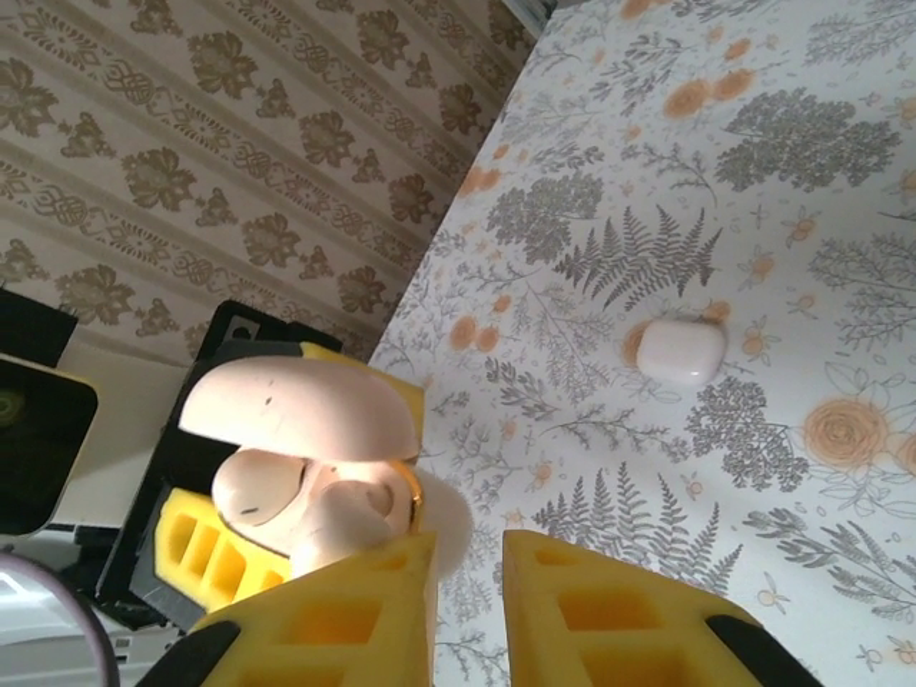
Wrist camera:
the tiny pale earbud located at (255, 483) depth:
106 mm.
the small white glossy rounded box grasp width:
58 mm.
